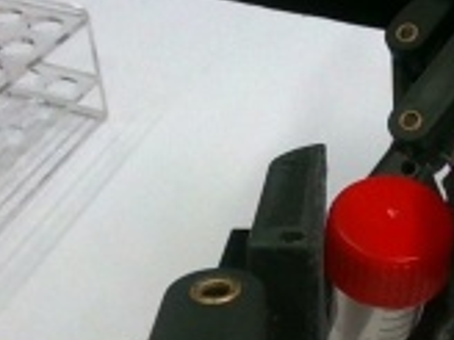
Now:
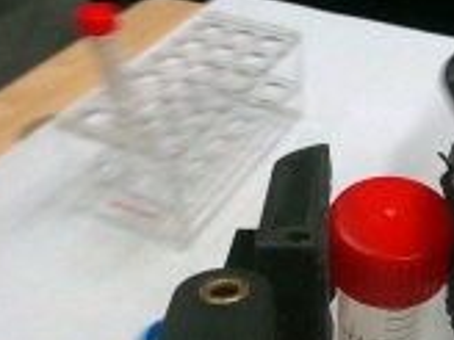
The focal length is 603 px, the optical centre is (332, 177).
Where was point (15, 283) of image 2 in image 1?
out of view
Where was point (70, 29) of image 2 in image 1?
out of view
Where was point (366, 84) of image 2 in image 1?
[196, 73]
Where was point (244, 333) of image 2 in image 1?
on the gripper
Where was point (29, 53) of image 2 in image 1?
out of view
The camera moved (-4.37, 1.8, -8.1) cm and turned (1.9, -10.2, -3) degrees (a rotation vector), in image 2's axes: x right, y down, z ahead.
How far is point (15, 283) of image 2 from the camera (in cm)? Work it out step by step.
In image 1: out of view, so can't triangulate
Depth by eye ≈ 34.5 cm
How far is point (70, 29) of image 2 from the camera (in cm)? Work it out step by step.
In image 1: out of view, so can't triangulate
Depth by eye ≈ 190.3 cm
